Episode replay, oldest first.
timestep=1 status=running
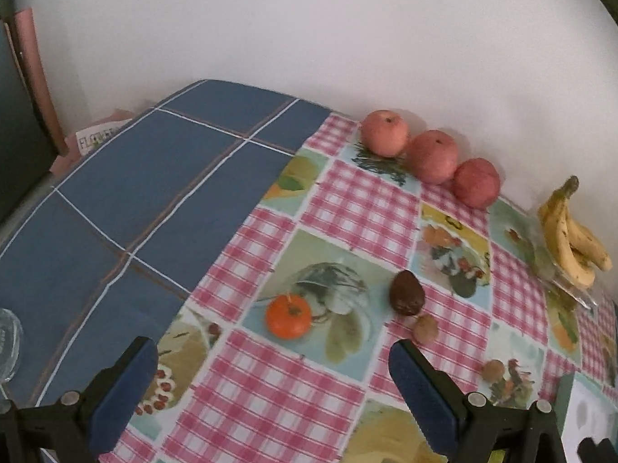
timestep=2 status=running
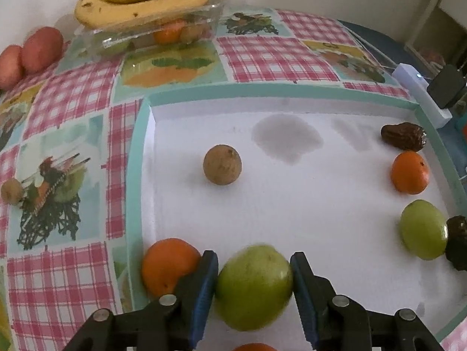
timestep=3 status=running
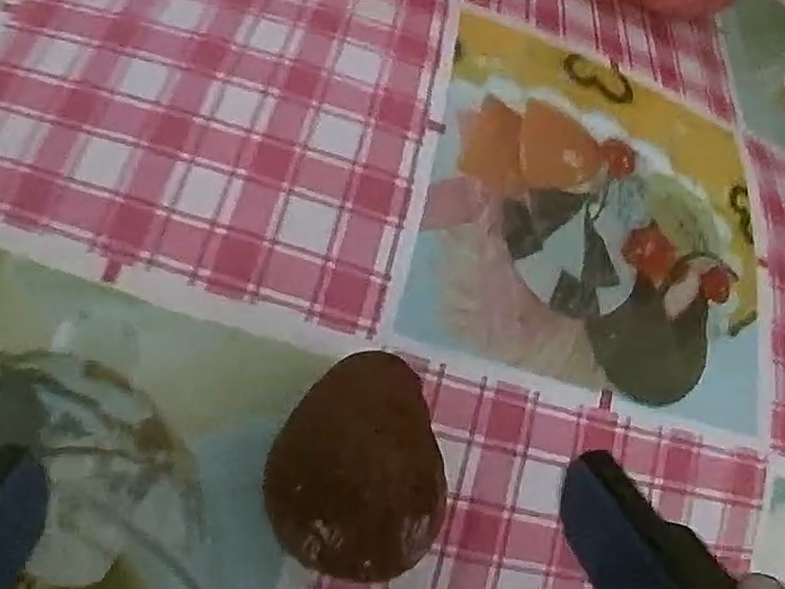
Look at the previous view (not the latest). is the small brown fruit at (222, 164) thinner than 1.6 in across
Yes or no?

Yes

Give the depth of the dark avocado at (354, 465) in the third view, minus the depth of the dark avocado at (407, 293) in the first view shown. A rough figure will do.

-4 in

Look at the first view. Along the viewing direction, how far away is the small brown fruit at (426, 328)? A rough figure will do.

8 in

